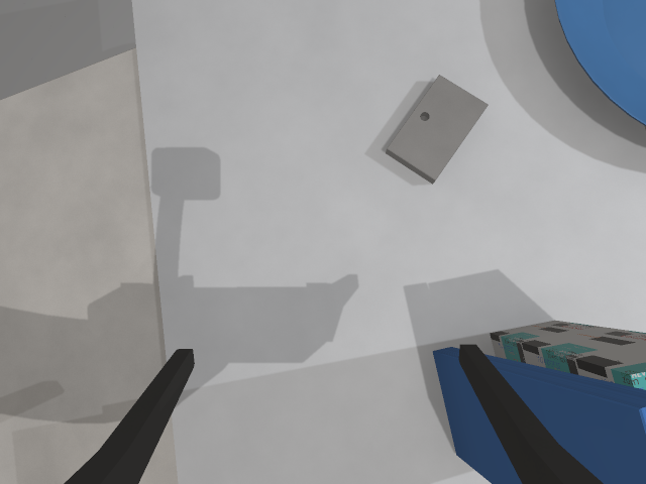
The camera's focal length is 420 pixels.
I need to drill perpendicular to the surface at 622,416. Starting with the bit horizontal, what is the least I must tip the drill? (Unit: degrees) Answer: 10
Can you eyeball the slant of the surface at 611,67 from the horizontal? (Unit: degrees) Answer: 23
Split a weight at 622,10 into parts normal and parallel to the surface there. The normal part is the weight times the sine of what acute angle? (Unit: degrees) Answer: 90
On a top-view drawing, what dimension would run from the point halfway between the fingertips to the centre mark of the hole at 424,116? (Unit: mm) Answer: 168
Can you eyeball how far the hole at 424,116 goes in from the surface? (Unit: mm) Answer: 7
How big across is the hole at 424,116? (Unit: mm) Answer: 7
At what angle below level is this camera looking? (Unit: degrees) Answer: 82
